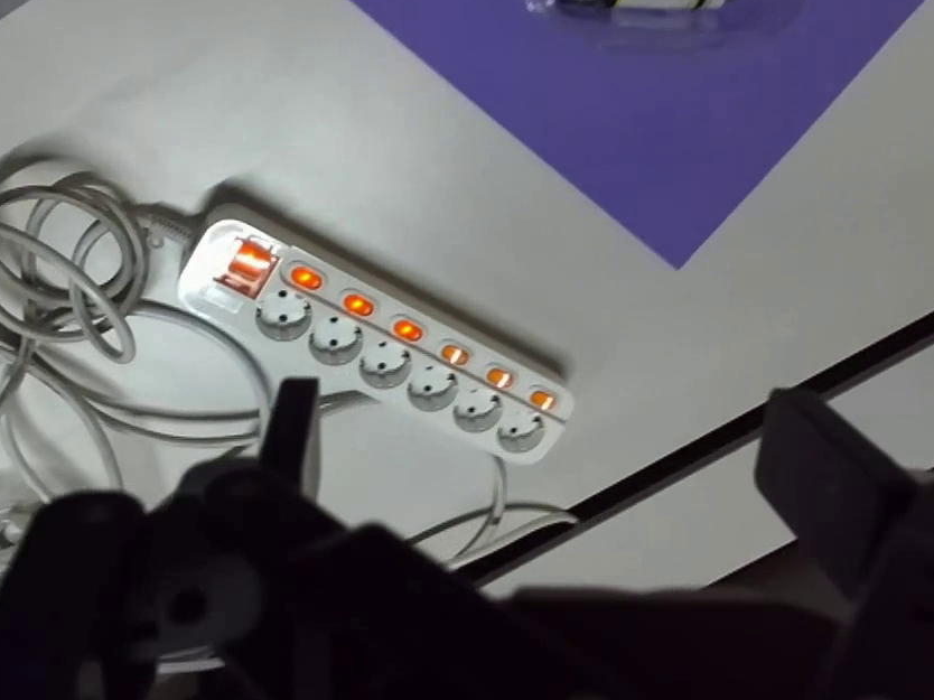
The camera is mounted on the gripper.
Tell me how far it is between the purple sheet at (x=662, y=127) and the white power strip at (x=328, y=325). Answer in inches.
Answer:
They're about 11.0 inches apart.
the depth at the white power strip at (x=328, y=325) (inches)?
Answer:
23.2 inches, roughly.
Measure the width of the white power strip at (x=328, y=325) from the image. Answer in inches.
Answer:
Roughly 3.3 inches.
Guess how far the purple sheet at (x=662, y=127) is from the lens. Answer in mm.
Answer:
Roughly 590 millimetres from the viewpoint.
